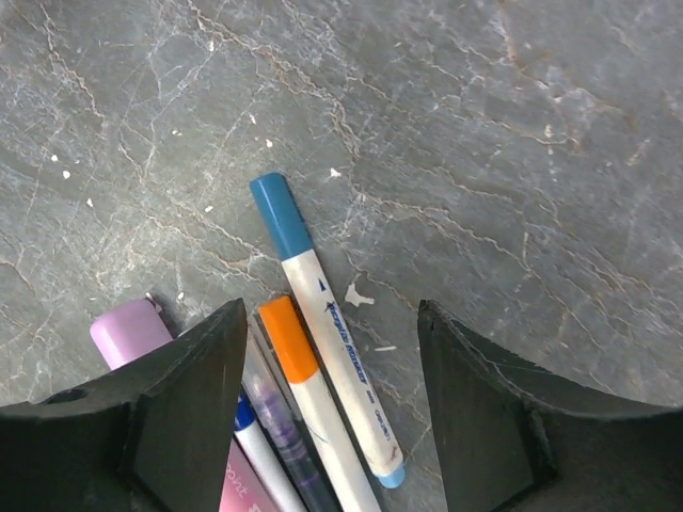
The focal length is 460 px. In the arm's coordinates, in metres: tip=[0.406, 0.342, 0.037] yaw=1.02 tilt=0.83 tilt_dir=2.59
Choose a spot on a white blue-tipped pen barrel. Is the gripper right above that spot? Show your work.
White blue-tipped pen barrel: pixel (315, 299)
Where the gripper would land: (332, 300)
Offset right in the image ≈ -0.006 m
Offset up in the image ≈ 0.001 m
Image right, in the arm's axes = (cos(yaw), sin(yaw)) = (cos(1.02), sin(1.02)) = (0.523, 0.852)
Image up, in the arm's axes = (-sin(yaw), cos(yaw)) = (-0.852, 0.523)
Move = offset right · image right + offset up · image up = -0.006 · (0.523, 0.852) + 0.001 · (-0.852, 0.523) = (-0.004, -0.005) m
Goal = tip + move = (0.406, 0.342) + (-0.004, -0.005) = (0.402, 0.337) m
Length of the move = √((-0.004)² + (-0.005)²) = 0.006 m
Lined up (within 0.02 m)? 0.006 < 0.02, so yes
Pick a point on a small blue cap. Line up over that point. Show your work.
Small blue cap: pixel (391, 480)
Where the gripper would land: (332, 300)
Offset right in the image ≈ 0.022 m
Offset up in the image ≈ -0.068 m
Image right, in the arm's axes = (cos(yaw), sin(yaw)) = (cos(1.02), sin(1.02)) = (0.523, 0.852)
Image up, in the arm's axes = (-sin(yaw), cos(yaw)) = (-0.852, 0.523)
Move = offset right · image right + offset up · image up = 0.022 · (0.523, 0.852) + (-0.068) · (-0.852, 0.523) = (0.069, -0.017) m
Goal = tip + move = (0.406, 0.342) + (0.069, -0.017) = (0.475, 0.325) m
Length of the move = √(0.069² + (-0.017)²) = 0.071 m
Lined up before moving (within 0.02 m)? 0.071 ≥ 0.02, so no
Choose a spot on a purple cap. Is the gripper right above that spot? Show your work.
Purple cap: pixel (130, 333)
Where the gripper would land: (332, 300)
Offset right in the image ≈ -0.069 m
Offset up in the image ≈ -0.010 m
Image right, in the arm's axes = (cos(yaw), sin(yaw)) = (cos(1.02), sin(1.02)) = (0.523, 0.852)
Image up, in the arm's axes = (-sin(yaw), cos(yaw)) = (-0.852, 0.523)
Move = offset right · image right + offset up · image up = -0.069 · (0.523, 0.852) + (-0.010) · (-0.852, 0.523) = (-0.028, -0.064) m
Goal = tip + move = (0.406, 0.342) + (-0.028, -0.064) = (0.378, 0.278) m
Length of the move = √((-0.028)² + (-0.064)²) = 0.070 m
Lined up (within 0.02 m)? 0.070 ≥ 0.02, so no
